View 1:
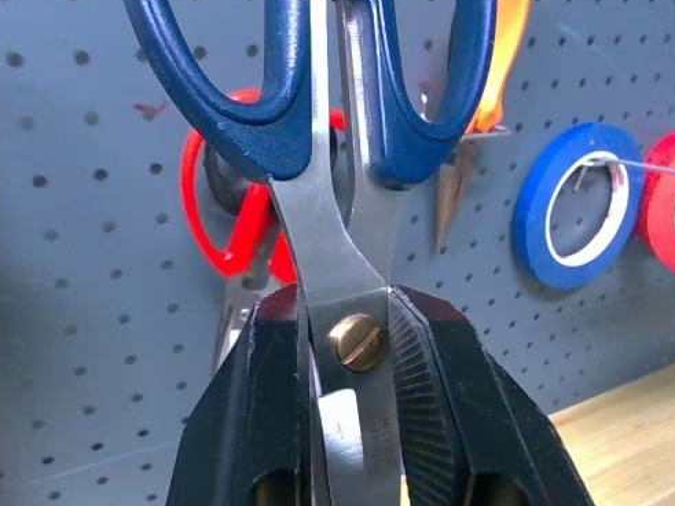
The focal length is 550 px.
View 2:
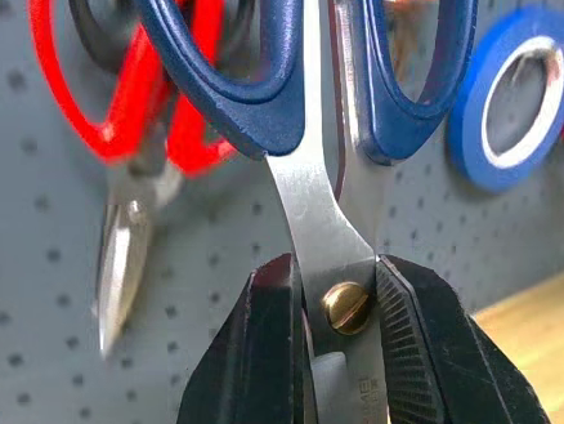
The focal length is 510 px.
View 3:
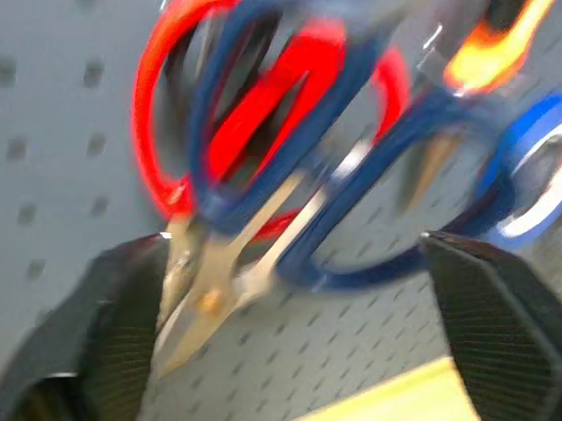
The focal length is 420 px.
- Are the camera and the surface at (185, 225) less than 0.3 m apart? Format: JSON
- {"result": true}
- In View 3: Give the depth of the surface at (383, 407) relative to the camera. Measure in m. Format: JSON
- {"result_m": 0.326}
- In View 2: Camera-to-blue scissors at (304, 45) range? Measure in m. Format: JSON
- {"result_m": 0.096}
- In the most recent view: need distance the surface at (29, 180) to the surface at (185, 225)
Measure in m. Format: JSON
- {"result_m": 0.052}
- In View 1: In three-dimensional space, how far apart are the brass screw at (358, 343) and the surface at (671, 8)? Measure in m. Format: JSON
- {"result_m": 0.370}
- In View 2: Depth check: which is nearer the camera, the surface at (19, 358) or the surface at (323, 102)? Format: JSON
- {"result": "surface at (323, 102)"}
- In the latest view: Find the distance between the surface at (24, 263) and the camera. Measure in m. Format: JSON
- {"result_m": 0.144}
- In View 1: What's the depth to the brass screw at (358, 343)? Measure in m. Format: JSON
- {"result_m": 0.098}
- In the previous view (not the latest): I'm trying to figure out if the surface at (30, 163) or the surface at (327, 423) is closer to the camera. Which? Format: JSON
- {"result": "surface at (327, 423)"}
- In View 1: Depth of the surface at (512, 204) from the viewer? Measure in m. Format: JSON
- {"result_m": 0.349}
